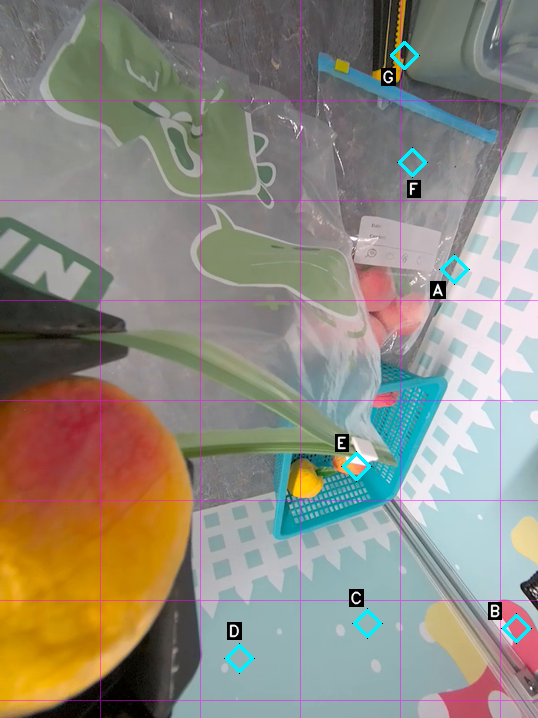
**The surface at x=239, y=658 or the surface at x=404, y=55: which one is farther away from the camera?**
surface at x=239, y=658

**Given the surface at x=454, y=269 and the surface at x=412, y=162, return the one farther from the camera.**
surface at x=454, y=269

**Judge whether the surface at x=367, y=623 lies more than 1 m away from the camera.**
No

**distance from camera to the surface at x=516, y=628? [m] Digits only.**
0.546

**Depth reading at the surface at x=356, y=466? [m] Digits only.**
0.640

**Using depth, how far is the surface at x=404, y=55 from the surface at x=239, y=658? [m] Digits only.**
0.857

